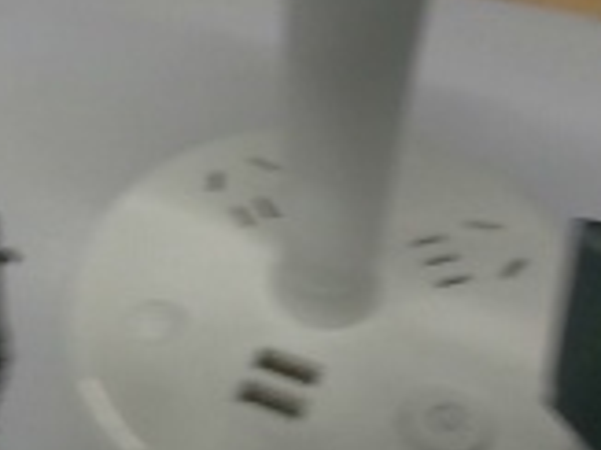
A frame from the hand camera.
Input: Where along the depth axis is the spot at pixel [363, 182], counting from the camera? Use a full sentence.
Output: The spot at pixel [363, 182] appears at a camera distance of 5.8 inches.
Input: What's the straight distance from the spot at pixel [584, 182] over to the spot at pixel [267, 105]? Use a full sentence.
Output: The vector from the spot at pixel [584, 182] to the spot at pixel [267, 105] has a length of 4.0 inches.
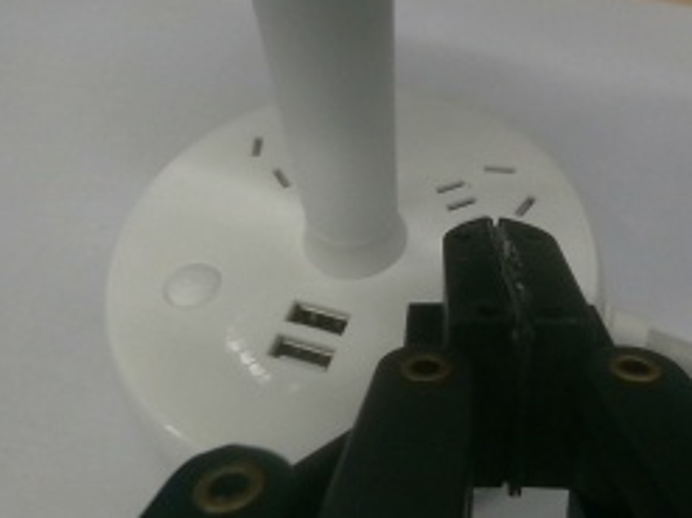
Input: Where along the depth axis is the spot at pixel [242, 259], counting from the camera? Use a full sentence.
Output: The spot at pixel [242, 259] appears at a camera distance of 5.8 inches.
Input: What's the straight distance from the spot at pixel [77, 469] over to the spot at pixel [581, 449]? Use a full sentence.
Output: The vector from the spot at pixel [77, 469] to the spot at pixel [581, 449] has a length of 4.9 inches.
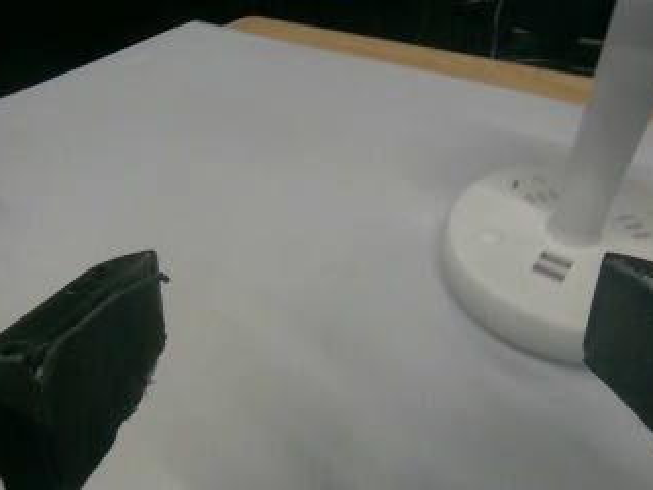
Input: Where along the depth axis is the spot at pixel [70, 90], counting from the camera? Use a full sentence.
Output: The spot at pixel [70, 90] appears at a camera distance of 18.5 inches.
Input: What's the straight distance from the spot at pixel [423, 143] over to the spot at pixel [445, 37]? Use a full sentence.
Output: The vector from the spot at pixel [423, 143] to the spot at pixel [445, 37] has a length of 56.6 inches.
